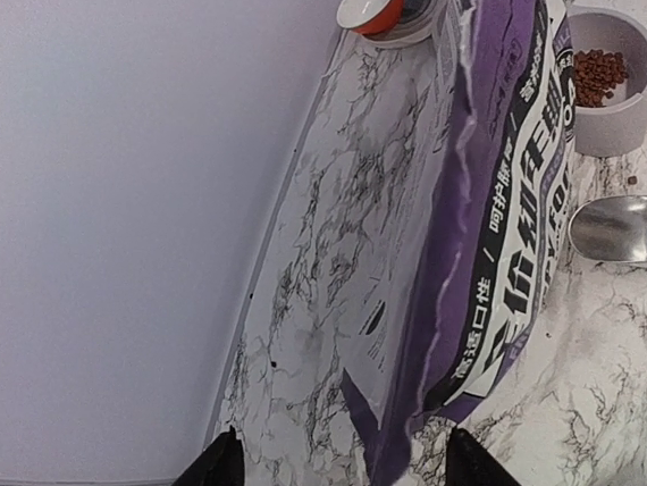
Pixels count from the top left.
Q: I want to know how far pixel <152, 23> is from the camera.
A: 43.7 centimeters
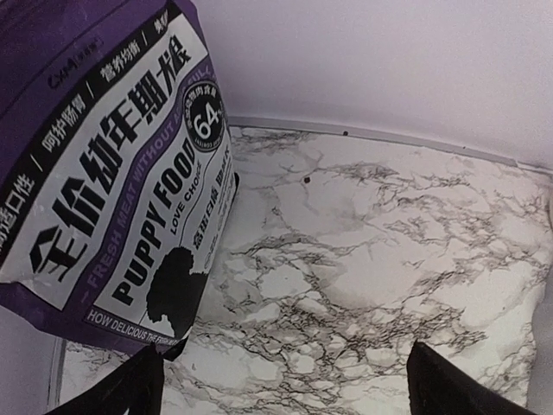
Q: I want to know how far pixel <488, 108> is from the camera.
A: 40.5 centimeters
